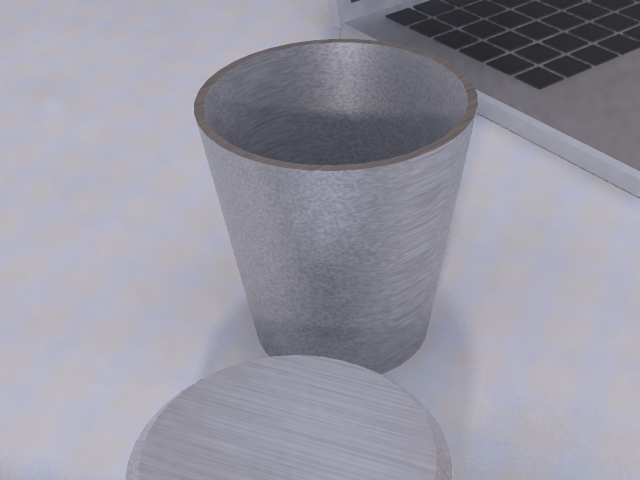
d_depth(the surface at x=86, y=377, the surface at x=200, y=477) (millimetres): 85
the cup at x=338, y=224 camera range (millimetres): 300
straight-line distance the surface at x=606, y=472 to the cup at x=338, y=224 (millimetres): 108
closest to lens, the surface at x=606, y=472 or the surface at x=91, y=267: surface at x=606, y=472
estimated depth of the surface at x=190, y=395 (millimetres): 294
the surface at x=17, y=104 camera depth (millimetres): 519
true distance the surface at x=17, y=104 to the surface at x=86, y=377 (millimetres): 212
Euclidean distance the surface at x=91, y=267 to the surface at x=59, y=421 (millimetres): 83
